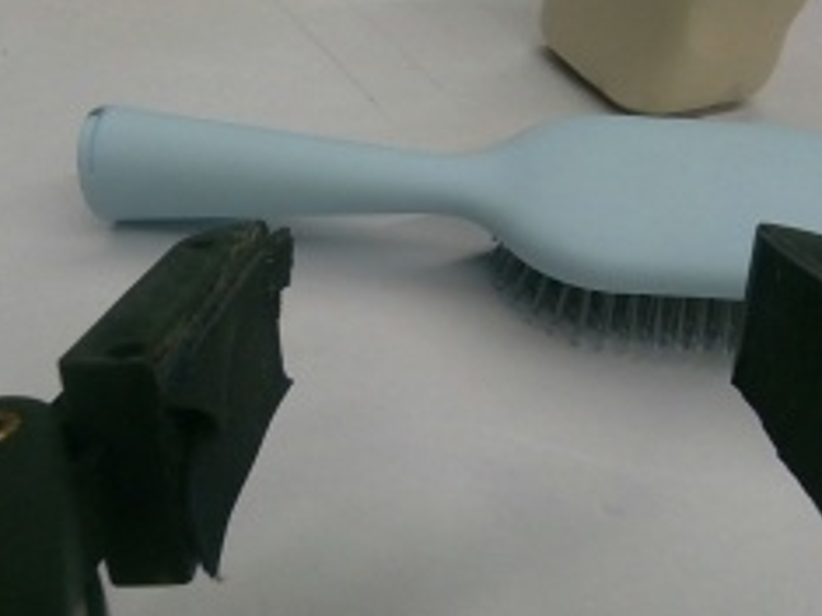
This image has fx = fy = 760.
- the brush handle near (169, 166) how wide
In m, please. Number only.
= 0.022
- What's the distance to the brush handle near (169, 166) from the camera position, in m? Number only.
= 0.197
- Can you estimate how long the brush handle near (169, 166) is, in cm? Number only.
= 10.4
